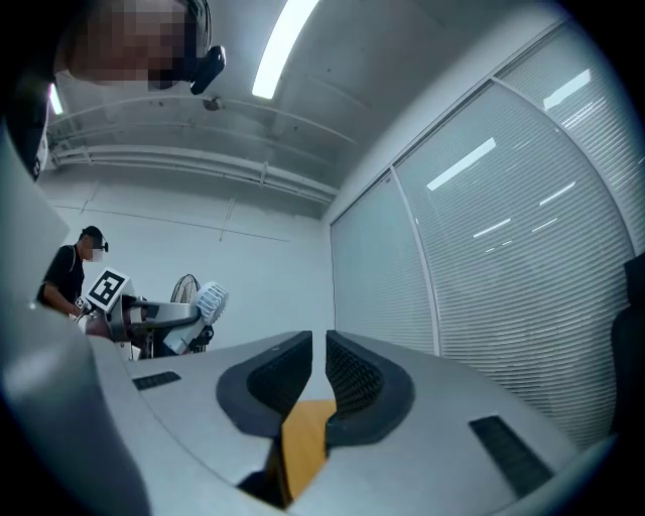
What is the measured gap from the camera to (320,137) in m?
2.053

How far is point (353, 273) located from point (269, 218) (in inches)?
56.29

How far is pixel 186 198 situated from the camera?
1699 mm

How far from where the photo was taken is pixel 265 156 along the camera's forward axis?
220.6 cm

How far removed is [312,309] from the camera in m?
1.792

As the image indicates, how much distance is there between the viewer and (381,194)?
1.304 meters

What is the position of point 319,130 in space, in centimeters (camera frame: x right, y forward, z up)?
(-1.2, 194.0, 195.9)

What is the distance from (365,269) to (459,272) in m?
0.793

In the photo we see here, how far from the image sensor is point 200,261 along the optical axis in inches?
58.88

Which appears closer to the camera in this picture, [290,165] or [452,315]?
[452,315]

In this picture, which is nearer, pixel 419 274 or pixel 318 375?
pixel 419 274

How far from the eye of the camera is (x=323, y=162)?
209.1 cm

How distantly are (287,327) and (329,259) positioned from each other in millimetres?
982

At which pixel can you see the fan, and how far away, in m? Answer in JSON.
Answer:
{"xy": [211, 300], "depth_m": 0.203}

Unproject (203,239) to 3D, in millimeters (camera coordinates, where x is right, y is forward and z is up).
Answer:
(-1461, 1607, 227)

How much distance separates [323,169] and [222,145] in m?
1.795

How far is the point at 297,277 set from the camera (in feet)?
6.229

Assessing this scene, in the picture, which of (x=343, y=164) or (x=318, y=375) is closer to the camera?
(x=318, y=375)
